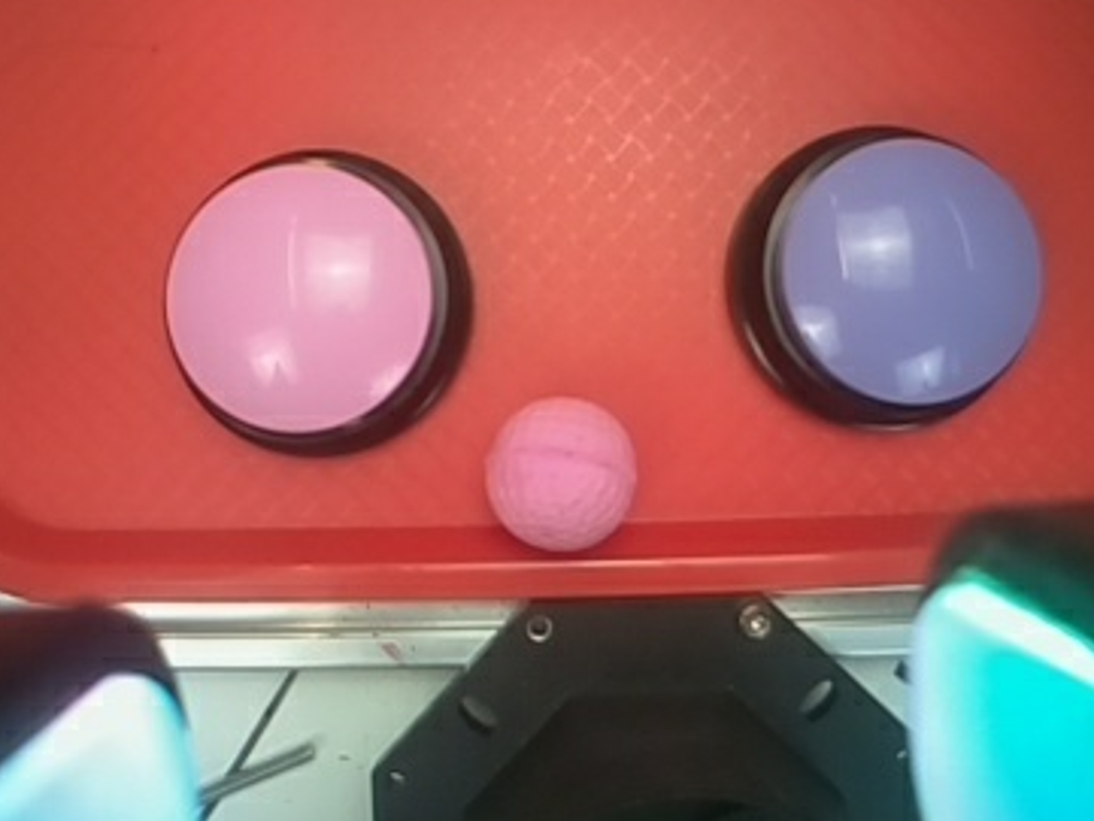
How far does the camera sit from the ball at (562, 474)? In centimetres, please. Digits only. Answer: 25.6
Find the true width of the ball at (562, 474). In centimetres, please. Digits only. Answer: 3.9
